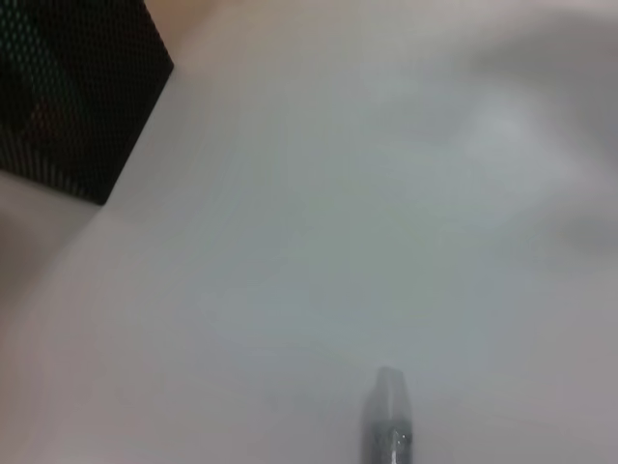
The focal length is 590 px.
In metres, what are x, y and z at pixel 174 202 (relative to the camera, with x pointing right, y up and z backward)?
(-0.052, 0.013, -0.238)

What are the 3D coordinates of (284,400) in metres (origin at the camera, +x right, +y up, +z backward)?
(-0.006, -0.060, -0.211)

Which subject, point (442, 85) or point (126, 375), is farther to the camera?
point (442, 85)

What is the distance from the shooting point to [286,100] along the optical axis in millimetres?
250

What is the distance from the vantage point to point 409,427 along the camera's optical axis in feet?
0.68

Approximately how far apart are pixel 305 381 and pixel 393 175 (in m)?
0.09

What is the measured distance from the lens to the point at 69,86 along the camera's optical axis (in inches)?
7.64

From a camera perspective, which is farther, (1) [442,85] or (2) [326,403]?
(1) [442,85]

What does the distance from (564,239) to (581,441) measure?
72 millimetres

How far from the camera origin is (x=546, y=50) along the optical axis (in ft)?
0.82

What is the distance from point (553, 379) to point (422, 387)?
0.150 feet

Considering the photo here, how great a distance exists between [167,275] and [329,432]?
0.09 meters

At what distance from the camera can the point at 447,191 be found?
0.762 feet

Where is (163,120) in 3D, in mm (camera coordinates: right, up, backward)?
(-59, 48, -251)

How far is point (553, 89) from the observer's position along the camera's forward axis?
0.798 feet

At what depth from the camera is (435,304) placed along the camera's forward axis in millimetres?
219

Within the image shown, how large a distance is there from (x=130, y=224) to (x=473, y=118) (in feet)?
0.48

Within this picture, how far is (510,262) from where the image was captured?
0.728ft

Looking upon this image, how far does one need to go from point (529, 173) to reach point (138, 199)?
0.512 ft

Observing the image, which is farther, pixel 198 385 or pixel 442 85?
pixel 442 85

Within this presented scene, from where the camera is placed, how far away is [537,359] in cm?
21.1
